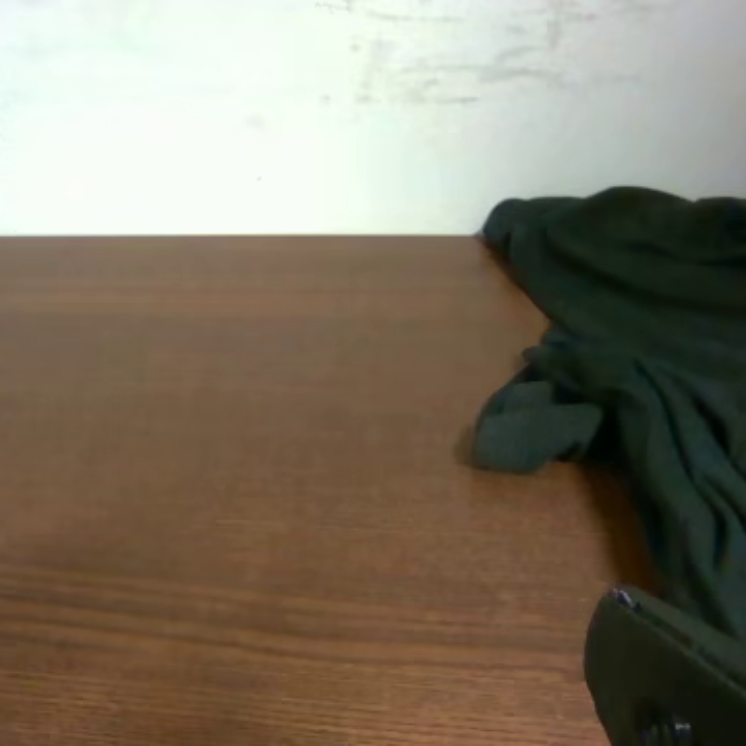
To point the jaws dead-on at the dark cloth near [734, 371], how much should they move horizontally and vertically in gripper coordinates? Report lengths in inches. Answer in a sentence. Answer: The gripper should go 10.3 inches to the right and 3.5 inches down.
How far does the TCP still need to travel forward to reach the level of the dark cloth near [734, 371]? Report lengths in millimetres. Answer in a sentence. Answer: Along where the gripper points, the separation between its tips and the dark cloth near [734, 371] is 278 millimetres.
